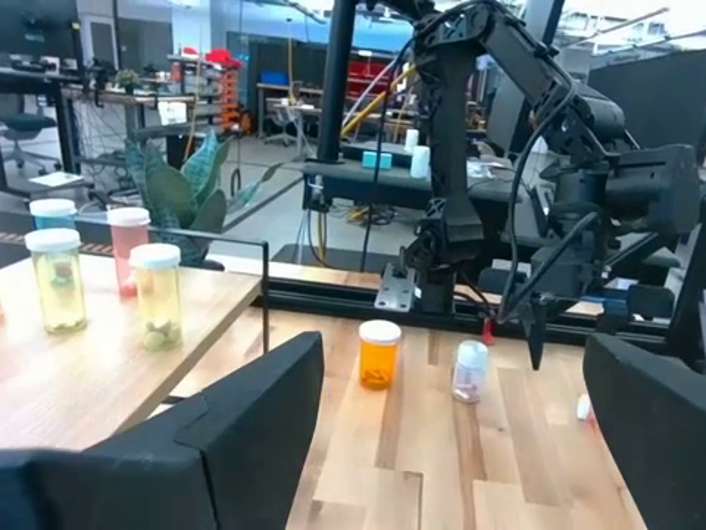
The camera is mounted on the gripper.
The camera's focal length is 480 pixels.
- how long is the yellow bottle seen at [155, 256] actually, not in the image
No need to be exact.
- 7 cm
